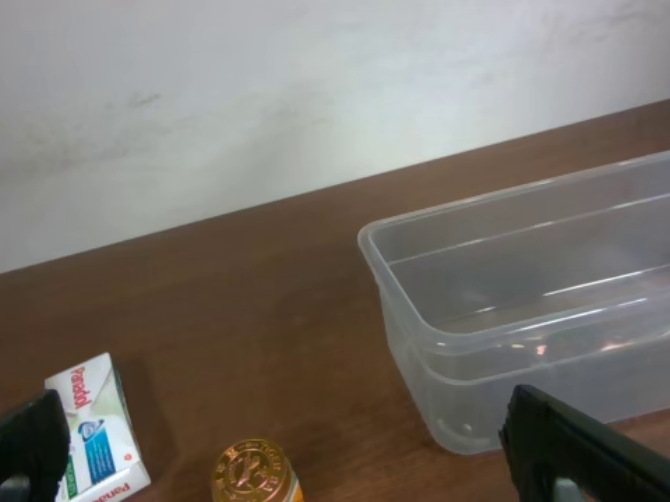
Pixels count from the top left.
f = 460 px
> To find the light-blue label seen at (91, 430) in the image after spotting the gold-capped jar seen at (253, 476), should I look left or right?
left
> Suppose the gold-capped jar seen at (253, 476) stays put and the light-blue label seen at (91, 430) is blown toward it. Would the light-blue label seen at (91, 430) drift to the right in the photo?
yes
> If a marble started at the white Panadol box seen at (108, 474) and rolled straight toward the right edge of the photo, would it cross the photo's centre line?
yes
